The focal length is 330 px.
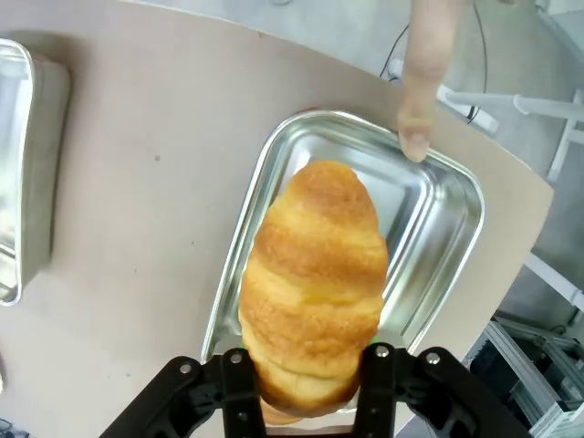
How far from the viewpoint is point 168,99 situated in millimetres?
186

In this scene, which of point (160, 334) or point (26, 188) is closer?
point (26, 188)

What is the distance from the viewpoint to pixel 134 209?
209 mm

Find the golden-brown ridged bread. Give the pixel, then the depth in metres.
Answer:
(315, 274), 0.094 metres

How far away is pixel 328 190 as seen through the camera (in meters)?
0.096

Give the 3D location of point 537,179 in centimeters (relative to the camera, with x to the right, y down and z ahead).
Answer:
(20.0, -3.8, 21.5)

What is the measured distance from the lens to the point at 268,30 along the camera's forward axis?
0.863 meters

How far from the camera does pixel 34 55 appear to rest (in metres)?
0.134

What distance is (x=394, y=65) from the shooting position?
913 millimetres

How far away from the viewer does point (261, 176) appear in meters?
0.155

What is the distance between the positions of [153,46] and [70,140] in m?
0.088

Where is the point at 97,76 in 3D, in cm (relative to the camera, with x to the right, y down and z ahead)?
(-12.9, -9.9, 17.6)

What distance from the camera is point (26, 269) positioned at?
175mm

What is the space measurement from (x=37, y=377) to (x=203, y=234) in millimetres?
297

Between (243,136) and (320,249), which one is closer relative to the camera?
(320,249)

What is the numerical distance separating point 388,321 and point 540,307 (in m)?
1.801

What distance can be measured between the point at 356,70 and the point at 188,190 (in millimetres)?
130

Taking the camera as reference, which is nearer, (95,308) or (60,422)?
(95,308)
